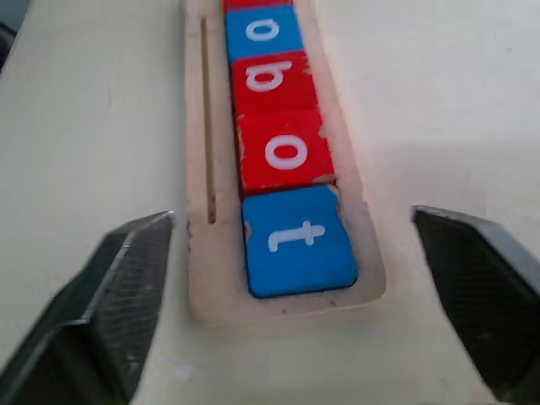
[request] Which of the two, the spot at pixel x=327, y=40 or the spot at pixel x=215, y=387, is further from the camera?
[reply] The spot at pixel x=327, y=40, it's more distant.
[request] Check whether the distance from the camera to the spot at pixel x=207, y=283 is below 0.2 meters. (yes/no)
[reply] yes
[request] 0.12 meters — is the spot at pixel x=341, y=364 closer than that to the camera? (yes/no)
[reply] yes
[request] I'd like the distance from the camera to the spot at pixel x=487, y=347.
[reply] Its depth is about 0.069 meters.
